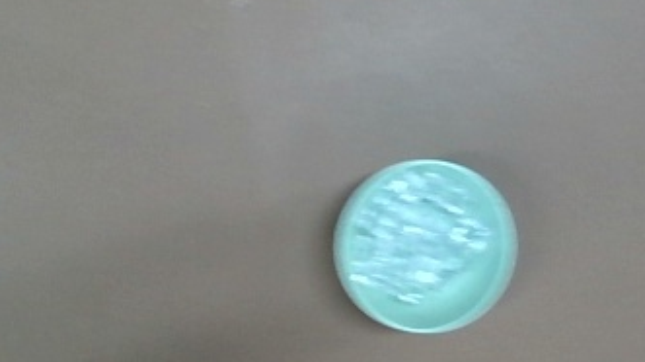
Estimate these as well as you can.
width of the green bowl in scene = 14 centimeters
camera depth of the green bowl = 61 centimeters
